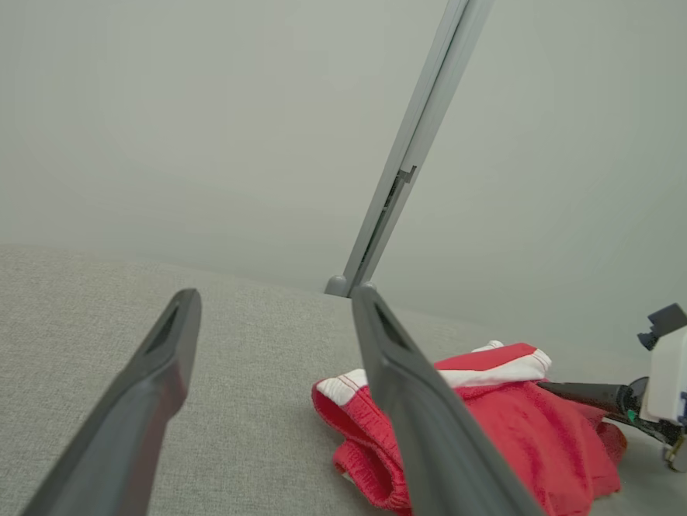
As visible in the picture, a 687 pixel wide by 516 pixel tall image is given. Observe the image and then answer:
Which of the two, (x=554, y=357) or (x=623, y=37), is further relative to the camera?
(x=623, y=37)

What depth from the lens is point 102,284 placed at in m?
0.361

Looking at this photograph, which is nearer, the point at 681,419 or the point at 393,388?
the point at 393,388

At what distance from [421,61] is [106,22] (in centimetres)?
53.7

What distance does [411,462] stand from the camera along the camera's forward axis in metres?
0.071

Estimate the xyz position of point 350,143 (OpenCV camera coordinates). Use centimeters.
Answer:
(1.1, -21.9, 74.6)

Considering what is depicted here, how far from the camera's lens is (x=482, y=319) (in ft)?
3.258

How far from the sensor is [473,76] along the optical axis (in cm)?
73.4

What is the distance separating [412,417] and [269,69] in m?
0.702

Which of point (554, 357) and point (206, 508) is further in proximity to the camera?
point (554, 357)

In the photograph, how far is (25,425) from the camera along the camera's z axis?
20.2 centimetres

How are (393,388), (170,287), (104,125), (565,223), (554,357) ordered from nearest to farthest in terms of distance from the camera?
(393,388)
(170,287)
(554,357)
(104,125)
(565,223)

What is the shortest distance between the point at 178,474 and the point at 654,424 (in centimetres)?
36.9

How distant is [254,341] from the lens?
350 millimetres

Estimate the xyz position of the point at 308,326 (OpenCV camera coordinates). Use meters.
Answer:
(-0.038, 0.074, 0.408)

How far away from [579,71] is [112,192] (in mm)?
911

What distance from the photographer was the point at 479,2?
680 mm

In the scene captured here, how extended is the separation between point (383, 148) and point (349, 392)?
59.7cm

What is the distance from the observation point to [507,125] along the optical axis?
786 millimetres

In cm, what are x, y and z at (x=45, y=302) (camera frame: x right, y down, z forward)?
(-26.9, 4.0, 30.6)

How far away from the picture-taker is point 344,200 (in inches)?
31.34

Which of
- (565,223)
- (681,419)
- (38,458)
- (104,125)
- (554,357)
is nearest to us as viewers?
(38,458)

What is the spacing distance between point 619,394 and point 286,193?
59.5 cm
